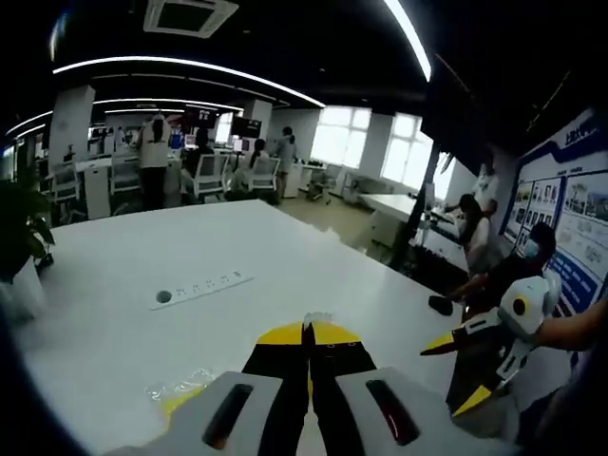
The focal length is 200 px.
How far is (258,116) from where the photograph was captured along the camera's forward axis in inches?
226.44

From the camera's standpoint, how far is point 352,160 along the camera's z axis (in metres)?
4.954

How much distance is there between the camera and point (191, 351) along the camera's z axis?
27.0cm

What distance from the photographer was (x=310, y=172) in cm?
471.8

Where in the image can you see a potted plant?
(21, 228)

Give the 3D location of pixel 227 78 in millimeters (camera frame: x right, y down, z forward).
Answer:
(-2068, -3869, 3816)

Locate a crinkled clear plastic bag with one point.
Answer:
[180, 388]

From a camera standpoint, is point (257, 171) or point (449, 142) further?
point (257, 171)

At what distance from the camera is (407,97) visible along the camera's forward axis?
3.025 metres

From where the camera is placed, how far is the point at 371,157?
4634mm

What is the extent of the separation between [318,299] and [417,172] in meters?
4.609

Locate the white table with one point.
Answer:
(114, 323)

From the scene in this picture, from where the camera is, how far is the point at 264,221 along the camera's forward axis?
35.52 inches

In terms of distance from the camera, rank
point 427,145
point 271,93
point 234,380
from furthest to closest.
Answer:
point 271,93 > point 427,145 > point 234,380

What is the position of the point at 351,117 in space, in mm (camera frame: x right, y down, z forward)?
(1191, -2989, 4743)

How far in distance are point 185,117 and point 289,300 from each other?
3253 mm

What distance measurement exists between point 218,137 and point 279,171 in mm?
3716

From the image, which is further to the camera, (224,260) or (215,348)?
(224,260)

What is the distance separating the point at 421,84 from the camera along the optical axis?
2513 millimetres

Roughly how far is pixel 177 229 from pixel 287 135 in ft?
10.302

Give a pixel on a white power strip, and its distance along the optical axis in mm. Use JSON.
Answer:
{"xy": [201, 288], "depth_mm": 430}
